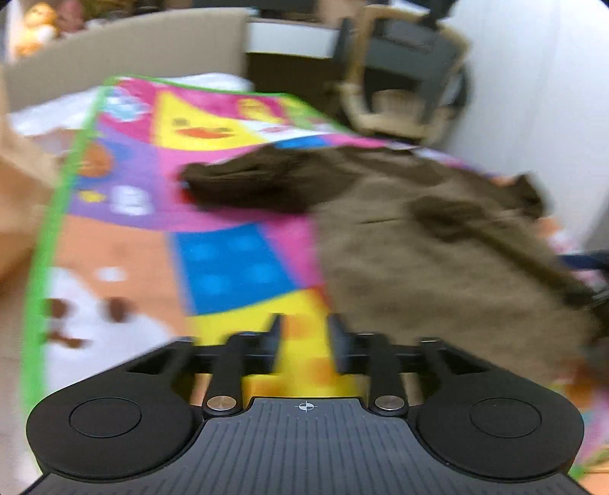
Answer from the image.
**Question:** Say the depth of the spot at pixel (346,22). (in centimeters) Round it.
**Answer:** 73 centimeters.

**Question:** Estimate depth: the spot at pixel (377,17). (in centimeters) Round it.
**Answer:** 68 centimeters.

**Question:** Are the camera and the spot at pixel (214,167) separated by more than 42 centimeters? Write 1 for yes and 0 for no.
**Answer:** 0

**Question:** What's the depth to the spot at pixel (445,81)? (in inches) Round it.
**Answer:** 35 inches.

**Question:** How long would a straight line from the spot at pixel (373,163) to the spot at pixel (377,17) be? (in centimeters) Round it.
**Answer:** 74 centimeters.

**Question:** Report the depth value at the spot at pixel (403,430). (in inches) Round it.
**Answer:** 2 inches.

